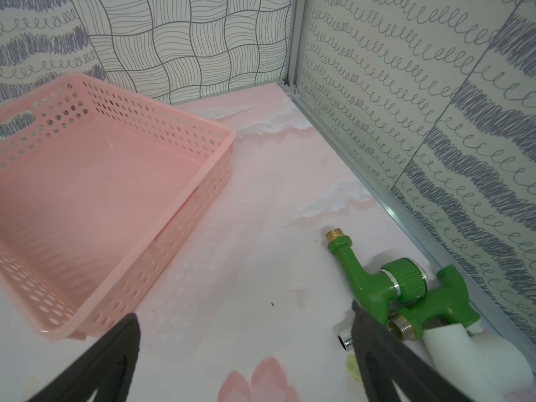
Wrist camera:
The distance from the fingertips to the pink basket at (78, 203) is 34.1 cm.
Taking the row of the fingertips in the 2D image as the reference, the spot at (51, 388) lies below it.
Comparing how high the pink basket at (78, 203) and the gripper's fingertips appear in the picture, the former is higher.
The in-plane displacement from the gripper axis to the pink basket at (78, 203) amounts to 24.5 cm left and 6.6 cm down.
